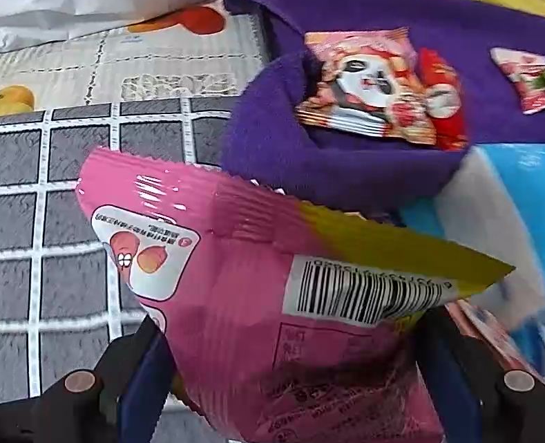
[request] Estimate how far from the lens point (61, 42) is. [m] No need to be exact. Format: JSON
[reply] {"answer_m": 0.30}
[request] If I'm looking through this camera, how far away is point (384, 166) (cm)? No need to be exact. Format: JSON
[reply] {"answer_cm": 20}
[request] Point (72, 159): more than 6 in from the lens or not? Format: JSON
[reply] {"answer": true}
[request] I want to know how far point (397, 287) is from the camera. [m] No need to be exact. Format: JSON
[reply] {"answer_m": 0.09}
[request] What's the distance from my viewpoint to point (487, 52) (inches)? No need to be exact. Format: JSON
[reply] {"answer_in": 13}
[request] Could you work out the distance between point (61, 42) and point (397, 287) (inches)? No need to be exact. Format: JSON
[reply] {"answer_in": 13}
